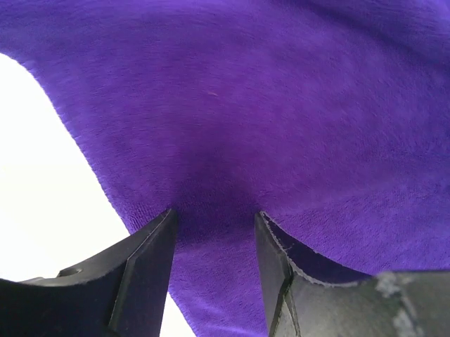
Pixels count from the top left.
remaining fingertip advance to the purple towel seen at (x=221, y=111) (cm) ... 2.3
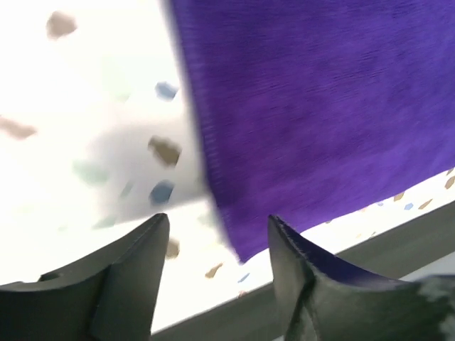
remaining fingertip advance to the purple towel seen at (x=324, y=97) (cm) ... 4.8
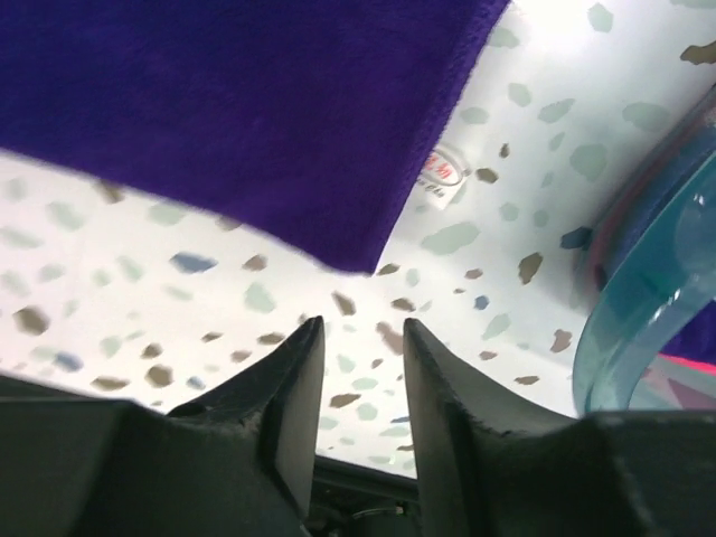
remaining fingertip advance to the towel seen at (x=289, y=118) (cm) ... 6.5
